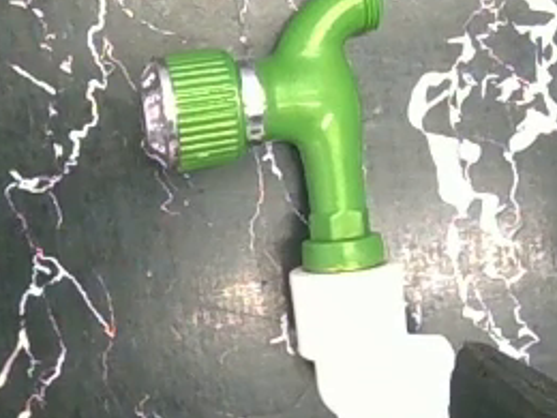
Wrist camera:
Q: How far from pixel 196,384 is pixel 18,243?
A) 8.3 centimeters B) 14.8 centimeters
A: A
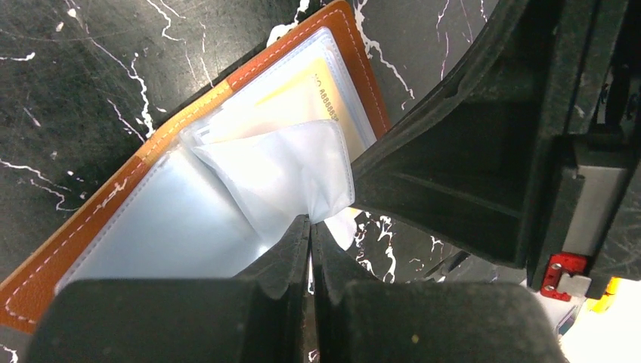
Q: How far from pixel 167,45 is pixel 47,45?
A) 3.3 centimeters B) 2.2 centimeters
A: A
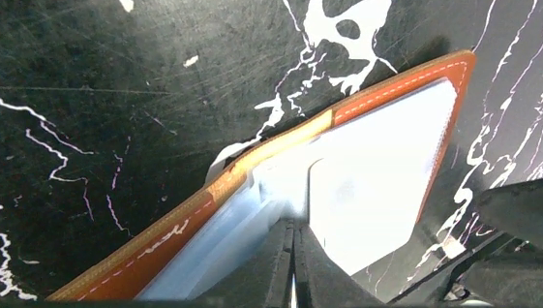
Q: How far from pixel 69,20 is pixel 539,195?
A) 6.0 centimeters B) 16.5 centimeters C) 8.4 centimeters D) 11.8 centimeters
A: B
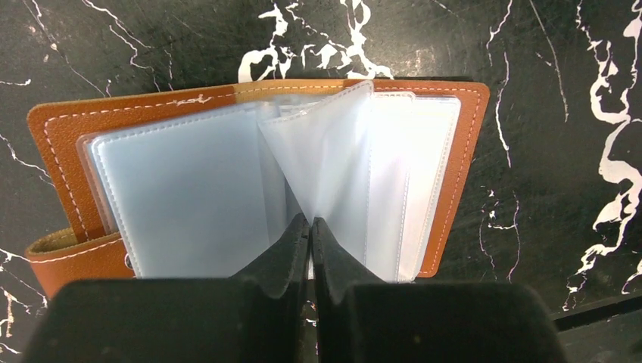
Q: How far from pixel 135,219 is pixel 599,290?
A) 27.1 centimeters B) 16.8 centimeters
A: A
